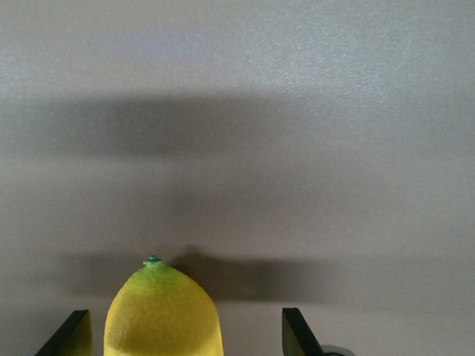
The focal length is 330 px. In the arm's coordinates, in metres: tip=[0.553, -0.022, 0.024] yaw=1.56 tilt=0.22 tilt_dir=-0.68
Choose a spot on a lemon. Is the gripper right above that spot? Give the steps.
Lemon: at (162, 327)
Where the gripper would land: (187, 313)
Gap right in the image ≈ -0.010 m
Gap up in the image ≈ 0.000 m
Image right, in the arm's axes = (cos(yaw), sin(yaw)) = (cos(1.56), sin(1.56)) = (0.011, 1.000)
Image up, in the arm's axes = (-sin(yaw), cos(yaw)) = (-1.000, 0.011)
Move = gap right × image right + gap up × image up = -0.010 × (0.011, 1.000) + 0.000 × (-1.000, 0.011) = (0.000, -0.010) m
Target = tip + move = (0.553, -0.022) + (0.000, -0.010) = (0.553, -0.032) m
Length of the move = √(0.000² + (-0.010)²) = 0.010 m
Lined up (within 0.02 m)? 0.010 < 0.02, so yes
